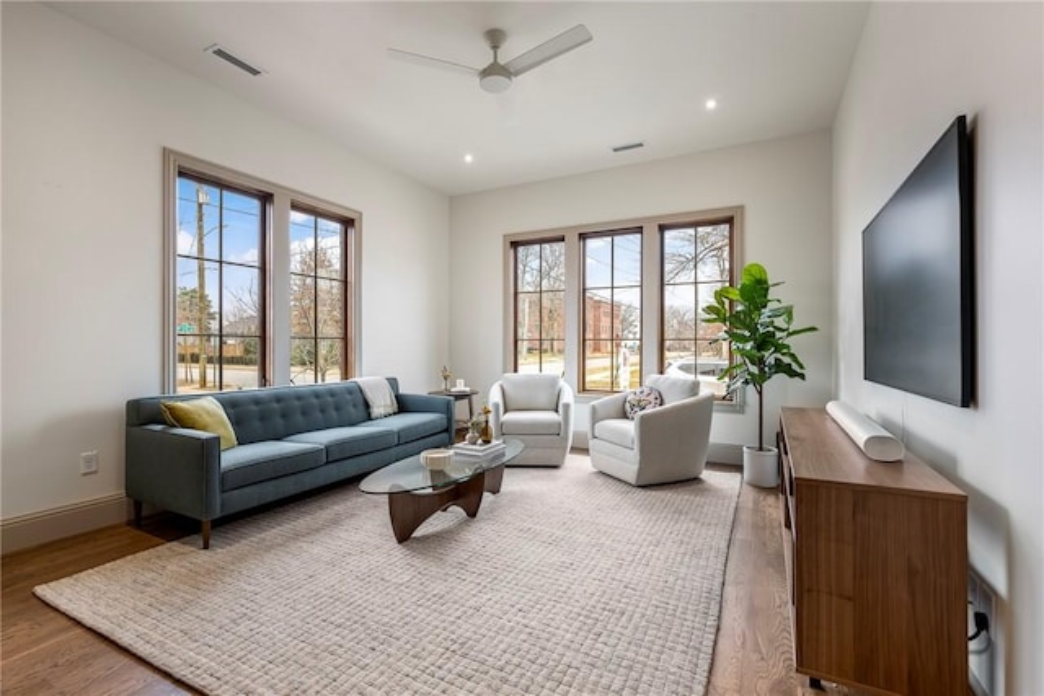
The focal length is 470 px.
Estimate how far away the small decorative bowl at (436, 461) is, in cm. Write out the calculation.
Opposite edges: (420, 460), (452, 460)
Real span ~ 19.4 cm
Span in the image = 452 - 420 = 32 px
Distance from the camera = focal length * real span / span in the image = 470 * 19.4 / 32 = 284.9 cm
